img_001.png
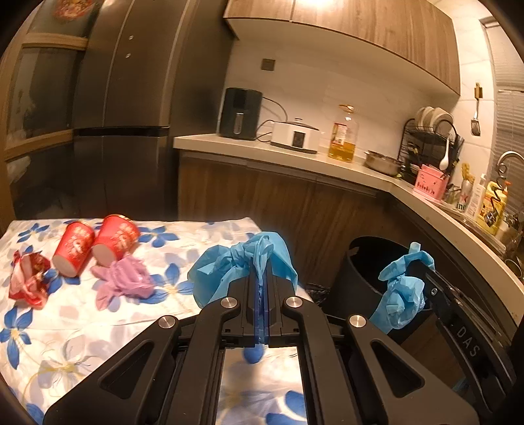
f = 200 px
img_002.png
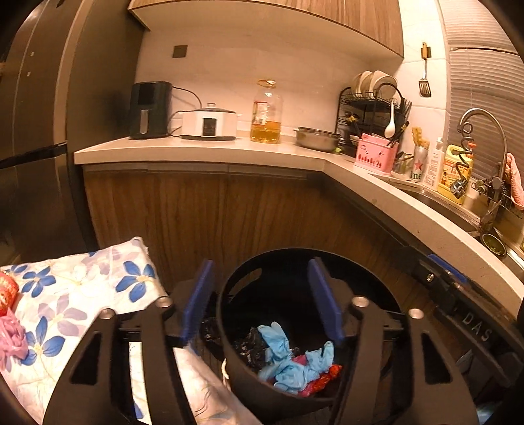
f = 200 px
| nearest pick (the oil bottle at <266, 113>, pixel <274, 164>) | Pixel <274, 164> |
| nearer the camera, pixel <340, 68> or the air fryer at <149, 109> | The air fryer at <149, 109> |
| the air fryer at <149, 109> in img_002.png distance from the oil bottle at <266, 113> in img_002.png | 0.573 metres |
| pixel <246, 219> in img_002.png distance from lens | 0.768 metres |
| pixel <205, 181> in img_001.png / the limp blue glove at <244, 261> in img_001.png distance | 0.802 metres |
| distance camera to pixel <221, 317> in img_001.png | 0.070 metres |
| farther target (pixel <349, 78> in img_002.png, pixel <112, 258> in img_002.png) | Pixel <349, 78> in img_002.png |
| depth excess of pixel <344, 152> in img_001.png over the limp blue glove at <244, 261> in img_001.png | 0.923 metres |
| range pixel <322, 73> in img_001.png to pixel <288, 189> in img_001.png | 0.905 metres |
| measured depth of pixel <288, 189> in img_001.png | 0.837 metres |
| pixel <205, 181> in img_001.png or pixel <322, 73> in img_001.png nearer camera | Pixel <205, 181> in img_001.png |
